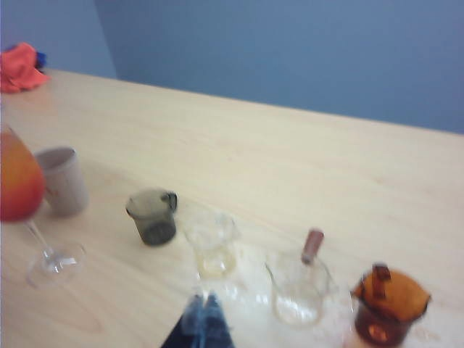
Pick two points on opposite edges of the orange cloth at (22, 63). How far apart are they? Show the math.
Real span ≈ 14.7 cm
Endpoints: (20, 43), (25, 90)
Span in pixels = √((25 − 20)² + (90 − 43)²) = 47 px
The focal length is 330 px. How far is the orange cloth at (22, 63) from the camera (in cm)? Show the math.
Distance from the camera = focal length × real span ÷ span in pixels = 330 × 14.7 ÷ 47 = 103.2 cm
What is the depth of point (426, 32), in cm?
137.4
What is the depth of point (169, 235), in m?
0.459
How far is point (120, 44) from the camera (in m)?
2.375
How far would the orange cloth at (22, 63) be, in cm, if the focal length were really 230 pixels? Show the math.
Distance from the camera = focal length × real span ÷ span in pixels = 230 × 14.7 ÷ 47 = 71.9 cm
